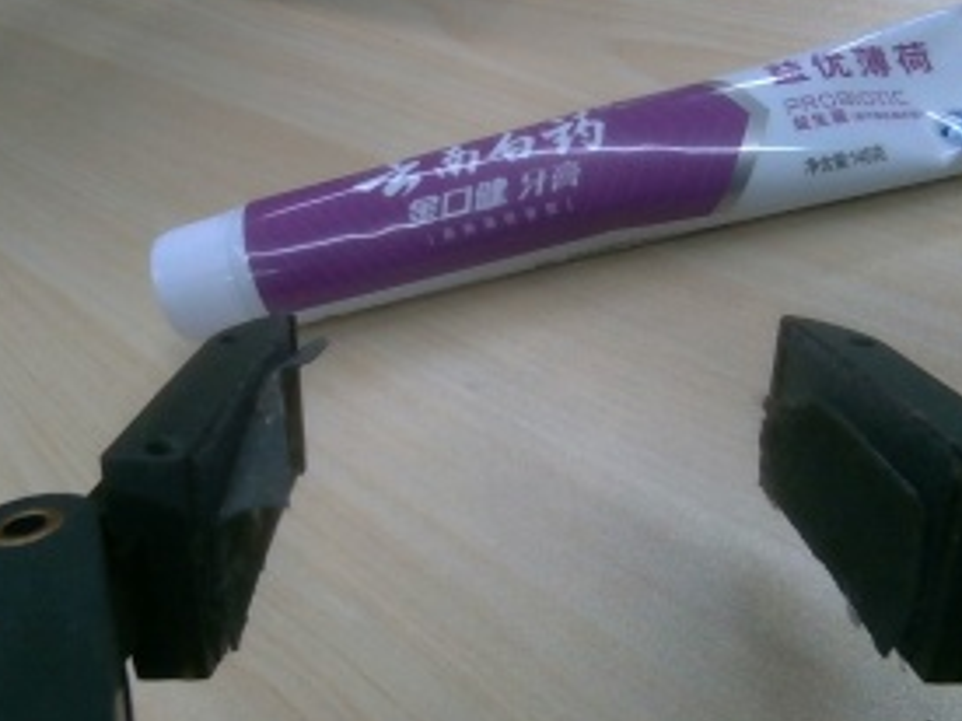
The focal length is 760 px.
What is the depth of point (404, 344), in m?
0.176
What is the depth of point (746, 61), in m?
0.203
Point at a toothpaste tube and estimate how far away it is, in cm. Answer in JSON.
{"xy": [921, 103], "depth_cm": 16.1}
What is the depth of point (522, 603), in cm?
13.6
